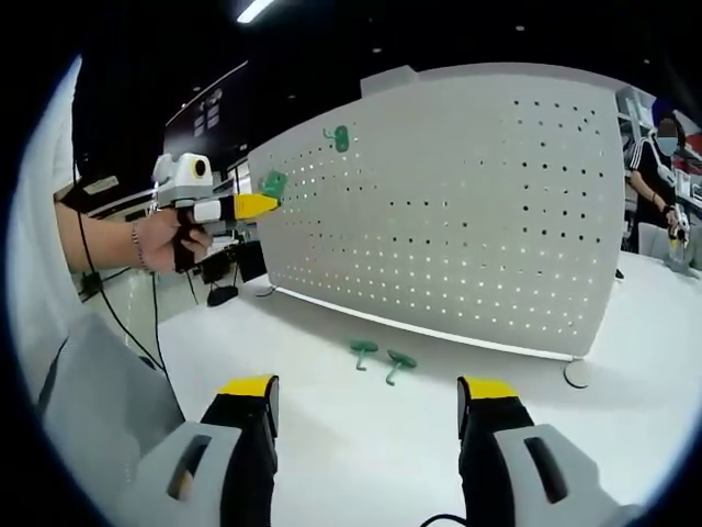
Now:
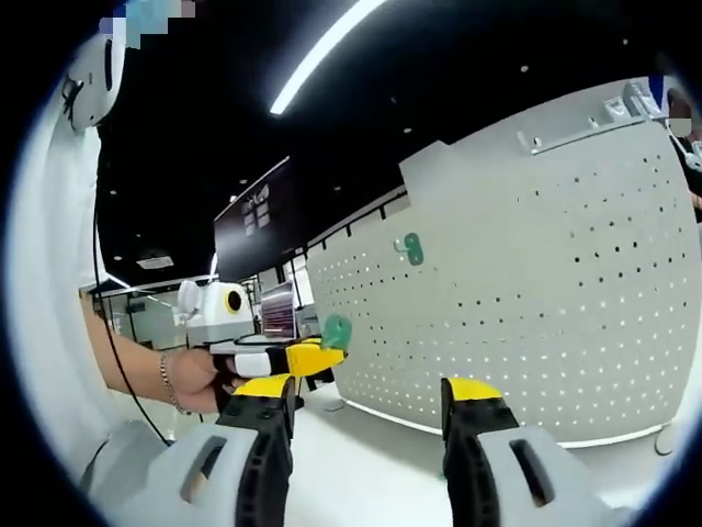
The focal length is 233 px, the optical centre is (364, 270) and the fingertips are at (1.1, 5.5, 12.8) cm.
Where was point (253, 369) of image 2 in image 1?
[208, 215]
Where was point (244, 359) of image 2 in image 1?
[201, 208]
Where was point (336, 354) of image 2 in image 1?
[271, 201]
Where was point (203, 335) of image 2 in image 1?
[172, 195]
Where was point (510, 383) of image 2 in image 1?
[432, 284]
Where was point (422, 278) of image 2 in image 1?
[350, 168]
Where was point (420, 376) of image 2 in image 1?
[350, 268]
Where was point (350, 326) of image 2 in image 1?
[284, 184]
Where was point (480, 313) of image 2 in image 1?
[405, 210]
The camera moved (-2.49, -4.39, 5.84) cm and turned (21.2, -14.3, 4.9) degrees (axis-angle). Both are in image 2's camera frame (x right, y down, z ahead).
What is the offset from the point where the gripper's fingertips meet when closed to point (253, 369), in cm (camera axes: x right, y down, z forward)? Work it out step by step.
In image 1: (208, 215)
Lens distortion: too large to triangulate
Depth by eye ~ 17.4 cm
Right of the camera ~ -9.7 cm
Down from the camera ~ 8.7 cm
From the fingertips = (right, down, depth) - fingertips = (-9.7, 8.7, 17.4) - (1.1, 5.5, 12.8) = (-10.8, 3.2, 4.6) cm
Between the fingers? no
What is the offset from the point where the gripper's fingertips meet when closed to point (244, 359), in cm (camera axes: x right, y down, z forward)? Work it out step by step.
In image 1: (201, 208)
Lens distortion: too large to triangulate
Depth by eye ~ 17.3 cm
Right of the camera ~ -10.5 cm
Down from the camera ~ 7.8 cm
From the fingertips = (right, down, depth) - fingertips = (-10.5, 7.8, 17.3) - (1.1, 5.5, 12.8) = (-11.6, 2.3, 4.5) cm
Between the fingers? no
